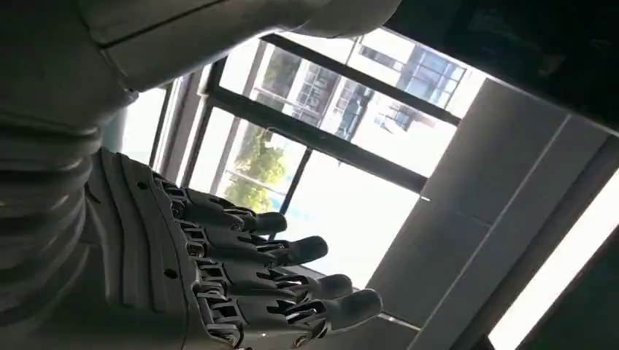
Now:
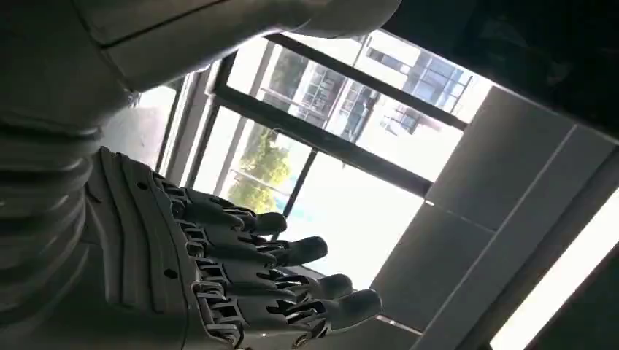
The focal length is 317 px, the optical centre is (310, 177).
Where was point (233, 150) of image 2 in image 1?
[227, 151]
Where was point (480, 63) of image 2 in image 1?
[473, 56]
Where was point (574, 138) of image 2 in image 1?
[567, 129]
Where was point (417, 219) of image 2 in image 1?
[412, 215]
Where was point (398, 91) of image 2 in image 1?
[392, 88]
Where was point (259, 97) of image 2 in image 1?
[252, 97]
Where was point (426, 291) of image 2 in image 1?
[424, 286]
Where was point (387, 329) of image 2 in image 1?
[386, 325]
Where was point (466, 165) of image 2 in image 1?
[461, 160]
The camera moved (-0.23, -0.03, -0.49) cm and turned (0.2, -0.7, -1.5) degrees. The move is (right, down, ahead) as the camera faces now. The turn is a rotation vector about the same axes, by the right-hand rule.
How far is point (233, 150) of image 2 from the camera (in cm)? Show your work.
Match in image 1: (227, 151)
Lens distortion: small
Corrected for the turn = (227, 151) rotated by (-0.2, 0.7, 1.5) degrees = (232, 150)
Disparity in x = 232 - 233 = -1 px, too small to triangulate
Estimated depth ≈ 328.3 cm
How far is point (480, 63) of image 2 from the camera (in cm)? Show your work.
Match in image 1: (473, 56)
Lens distortion: small
Corrected for the turn = (473, 56) rotated by (-0.2, 0.7, 1.5) degrees = (481, 61)
Disparity in y = 61 - 63 = -2 px, too small to triangulate
Estimated depth ≈ 36.5 cm
